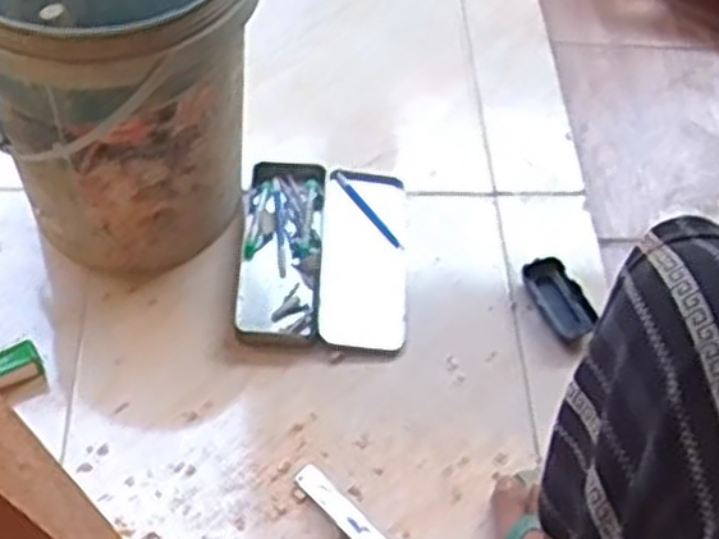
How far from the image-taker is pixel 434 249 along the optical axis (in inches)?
46.13

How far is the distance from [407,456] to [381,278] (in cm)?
23.5

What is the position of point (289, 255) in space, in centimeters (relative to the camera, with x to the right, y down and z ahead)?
(-8.4, -1.7, 115.7)

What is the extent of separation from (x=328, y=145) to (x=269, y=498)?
513 millimetres

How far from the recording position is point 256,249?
1164mm

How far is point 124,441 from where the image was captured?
996 millimetres

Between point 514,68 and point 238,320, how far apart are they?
0.63m

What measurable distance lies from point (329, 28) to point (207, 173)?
0.33 meters

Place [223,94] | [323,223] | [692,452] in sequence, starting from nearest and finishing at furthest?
[692,452] < [223,94] < [323,223]

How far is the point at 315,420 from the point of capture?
40.58 inches

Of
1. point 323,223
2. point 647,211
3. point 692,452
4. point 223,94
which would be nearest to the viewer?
point 692,452

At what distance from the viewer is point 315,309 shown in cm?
111.6

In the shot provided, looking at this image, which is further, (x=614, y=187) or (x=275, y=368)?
(x=614, y=187)

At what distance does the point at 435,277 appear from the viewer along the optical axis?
3.783 ft

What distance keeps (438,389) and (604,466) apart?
51.2 centimetres

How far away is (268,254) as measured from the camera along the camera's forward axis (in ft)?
3.80

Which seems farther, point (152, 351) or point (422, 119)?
point (422, 119)

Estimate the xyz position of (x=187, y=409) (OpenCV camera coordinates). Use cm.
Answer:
(-18.5, 15.0, 103.5)

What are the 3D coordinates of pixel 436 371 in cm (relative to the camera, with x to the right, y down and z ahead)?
(8.5, 11.3, 106.8)

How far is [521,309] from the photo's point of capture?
3.684 feet

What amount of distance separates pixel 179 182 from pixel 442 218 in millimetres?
341

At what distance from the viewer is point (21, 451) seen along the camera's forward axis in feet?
1.31

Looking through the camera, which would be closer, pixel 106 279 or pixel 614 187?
pixel 106 279
